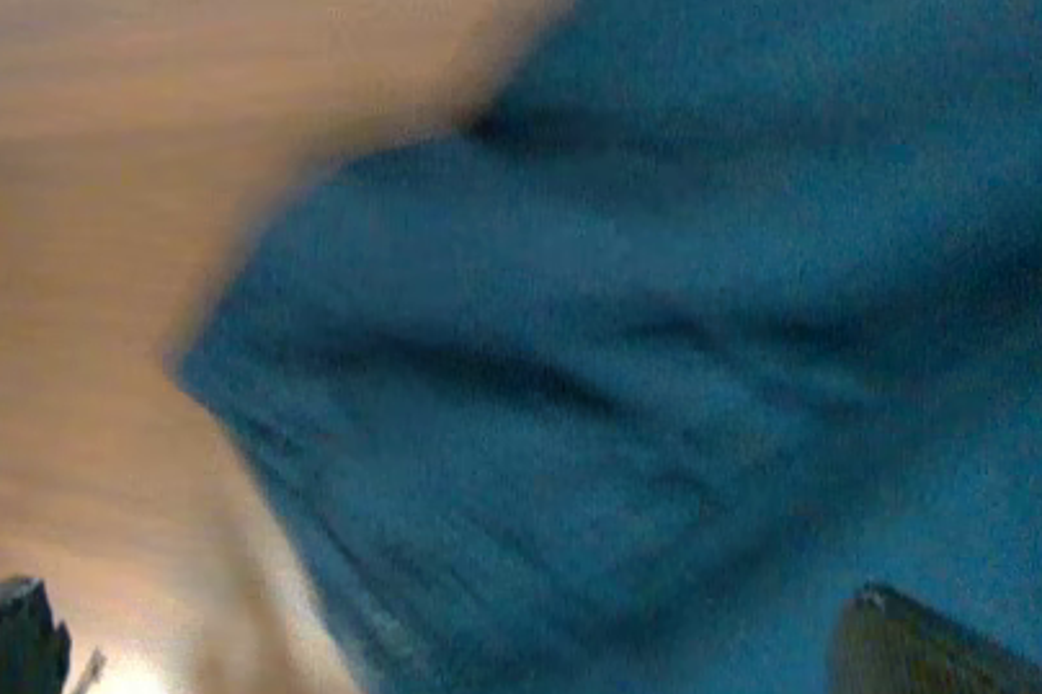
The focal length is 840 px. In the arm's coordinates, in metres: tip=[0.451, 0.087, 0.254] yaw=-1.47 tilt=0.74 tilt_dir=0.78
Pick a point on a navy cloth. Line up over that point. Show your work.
Navy cloth: at (839, 297)
Where the gripper would land: (775, 489)
Offset right in the picture: about 0.025 m
Offset up in the picture: about 0.067 m
Picture right, in the arm's axes = (cos(yaw), sin(yaw)) = (cos(-1.47), sin(-1.47)) = (0.101, -0.995)
Picture up, in the arm's axes = (-sin(yaw), cos(yaw)) = (0.995, 0.101)
Move = offset right * picture right + offset up * picture up = 0.025 * (0.101, -0.995) + 0.067 * (0.995, 0.101) = (0.069, -0.018) m
New position = tip + move = (0.451, 0.087) + (0.069, -0.018) = (0.520, 0.069) m
Distance to move = sqrt(0.069^2 + (-0.018)^2) = 0.071 m
Already lined up (within 0.02 m)? 0.071 >= 0.02, so no
